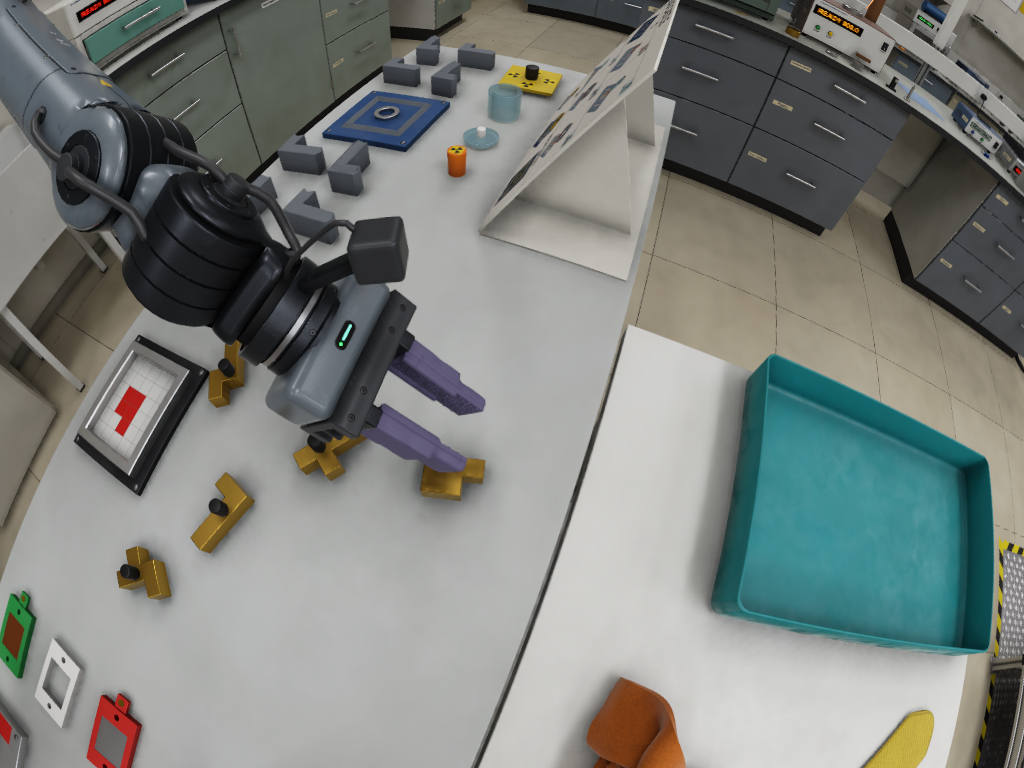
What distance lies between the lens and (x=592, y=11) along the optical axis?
9.646 feet

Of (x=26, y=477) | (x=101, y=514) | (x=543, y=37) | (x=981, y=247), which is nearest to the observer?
(x=101, y=514)

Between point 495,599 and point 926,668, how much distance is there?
53.6cm

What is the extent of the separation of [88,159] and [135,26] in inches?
63.63

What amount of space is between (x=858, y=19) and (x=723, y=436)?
2.005 metres

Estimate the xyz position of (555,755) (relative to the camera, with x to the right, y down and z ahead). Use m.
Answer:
(0.036, 0.311, 0.306)

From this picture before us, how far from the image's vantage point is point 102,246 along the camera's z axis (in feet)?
5.254

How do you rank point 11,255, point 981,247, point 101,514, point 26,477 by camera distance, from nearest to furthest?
point 101,514 → point 11,255 → point 26,477 → point 981,247

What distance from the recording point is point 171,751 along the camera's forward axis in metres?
0.259

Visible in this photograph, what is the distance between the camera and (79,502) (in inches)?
14.03

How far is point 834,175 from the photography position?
5.321ft

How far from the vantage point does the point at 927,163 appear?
1732 millimetres

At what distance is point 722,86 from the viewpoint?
5.036 ft

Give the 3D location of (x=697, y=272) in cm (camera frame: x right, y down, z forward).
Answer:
(74.3, -44.7, 174.8)

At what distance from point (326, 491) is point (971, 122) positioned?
272.7 centimetres

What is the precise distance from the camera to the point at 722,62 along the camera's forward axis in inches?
56.89

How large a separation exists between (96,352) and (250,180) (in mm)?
1043

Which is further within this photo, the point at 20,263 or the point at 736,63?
the point at 736,63

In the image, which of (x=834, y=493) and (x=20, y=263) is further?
(x=20, y=263)

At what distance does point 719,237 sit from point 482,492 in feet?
6.193

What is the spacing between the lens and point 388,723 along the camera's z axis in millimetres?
310

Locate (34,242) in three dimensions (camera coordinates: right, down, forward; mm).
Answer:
(-1522, -451, 890)

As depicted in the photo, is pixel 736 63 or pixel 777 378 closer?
pixel 777 378
